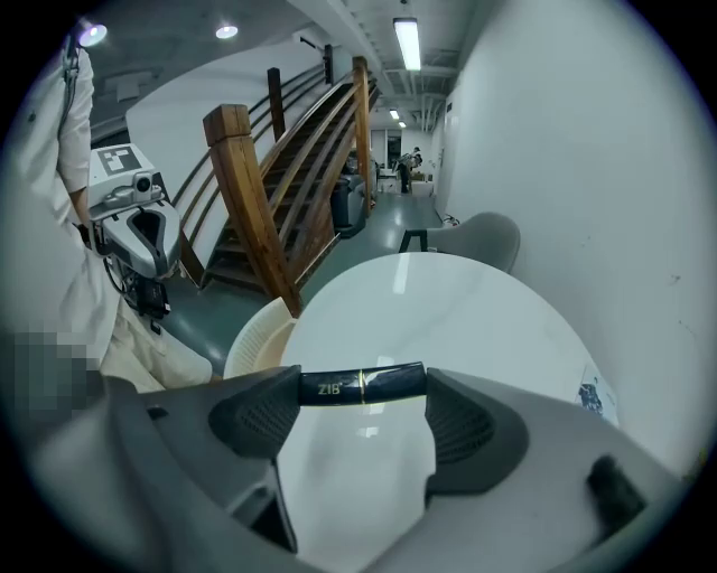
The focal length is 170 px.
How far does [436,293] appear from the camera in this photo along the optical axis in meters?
0.31

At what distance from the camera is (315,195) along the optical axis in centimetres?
145.7

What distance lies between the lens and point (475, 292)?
0.30 meters

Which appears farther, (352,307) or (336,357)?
(352,307)

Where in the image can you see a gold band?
(362, 384)

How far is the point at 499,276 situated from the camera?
13.21 inches

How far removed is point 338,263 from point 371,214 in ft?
4.93

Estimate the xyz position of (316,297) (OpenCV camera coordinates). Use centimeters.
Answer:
(-9.1, 2.1, 31.8)

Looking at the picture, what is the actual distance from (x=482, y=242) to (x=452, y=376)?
30.23 inches

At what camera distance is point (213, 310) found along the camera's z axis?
4.226 ft

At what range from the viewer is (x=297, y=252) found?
52.83 inches

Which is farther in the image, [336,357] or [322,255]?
[322,255]

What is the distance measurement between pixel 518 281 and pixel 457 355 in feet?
0.91

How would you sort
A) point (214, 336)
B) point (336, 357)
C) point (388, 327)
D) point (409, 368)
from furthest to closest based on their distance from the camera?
point (214, 336) > point (388, 327) > point (336, 357) > point (409, 368)

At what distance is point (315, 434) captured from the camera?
0.507 feet

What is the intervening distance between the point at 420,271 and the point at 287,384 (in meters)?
0.34

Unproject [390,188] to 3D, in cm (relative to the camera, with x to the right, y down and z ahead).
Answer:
(68.8, -252.6, 399.2)

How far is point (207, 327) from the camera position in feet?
3.78
